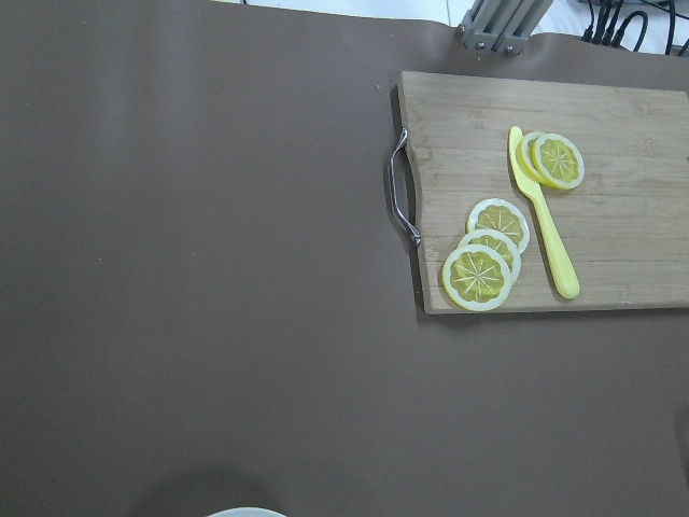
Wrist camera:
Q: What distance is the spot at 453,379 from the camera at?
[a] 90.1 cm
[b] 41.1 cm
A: [b]
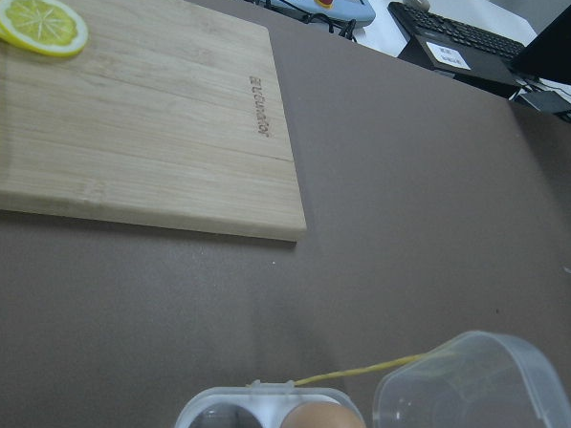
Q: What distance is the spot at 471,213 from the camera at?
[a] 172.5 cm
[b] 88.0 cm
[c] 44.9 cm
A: [c]
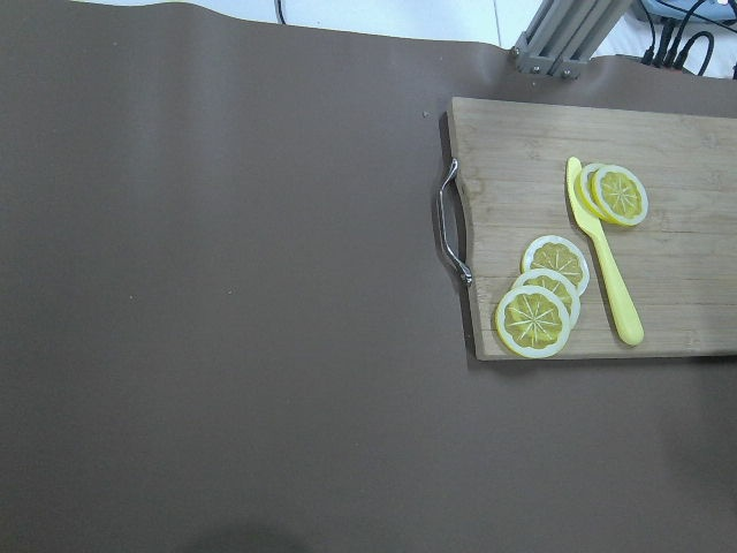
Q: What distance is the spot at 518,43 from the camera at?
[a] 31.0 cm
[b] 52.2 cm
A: [b]
